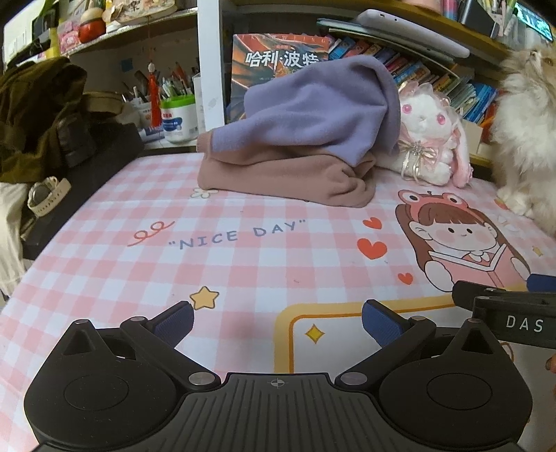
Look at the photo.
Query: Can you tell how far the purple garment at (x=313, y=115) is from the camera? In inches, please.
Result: About 12.1 inches
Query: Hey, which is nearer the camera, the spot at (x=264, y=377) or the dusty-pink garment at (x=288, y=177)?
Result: The spot at (x=264, y=377)
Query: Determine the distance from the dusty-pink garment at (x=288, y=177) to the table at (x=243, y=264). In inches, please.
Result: About 5.6 inches
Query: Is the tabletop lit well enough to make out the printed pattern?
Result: Yes, the tabletop is brightly lit and its printed pattern is easy to see.
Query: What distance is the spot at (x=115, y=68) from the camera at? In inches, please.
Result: About 21.6 inches
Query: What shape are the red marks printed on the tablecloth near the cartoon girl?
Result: They are shaped like hearts.
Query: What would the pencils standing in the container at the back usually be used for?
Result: Writing or drawing
